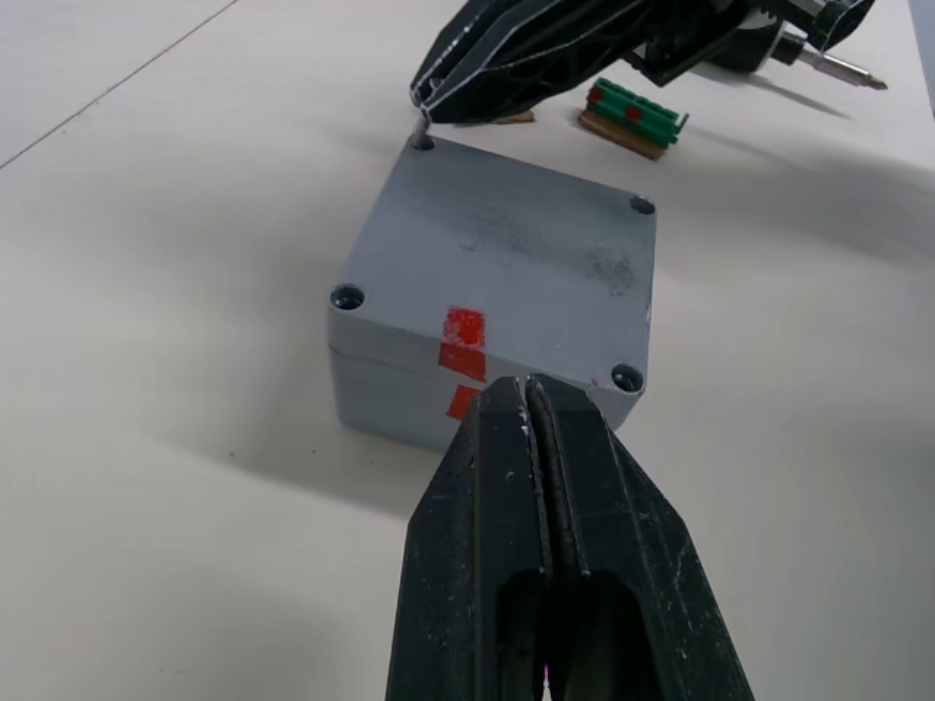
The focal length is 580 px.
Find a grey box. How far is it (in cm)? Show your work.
Position in the image: (536, 254)
Opposite edges: (345, 268), (647, 354)
Size in pixels = √((647 − 345)² + (354 − 268)²) = 314 px
Real size ≈ 7.4 cm
Distance = focal length × real size / size in pixels = 580 × 7.4 / 314 = 13.7 cm
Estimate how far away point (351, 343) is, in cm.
13.6
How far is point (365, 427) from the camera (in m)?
0.168
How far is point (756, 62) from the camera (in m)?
0.317
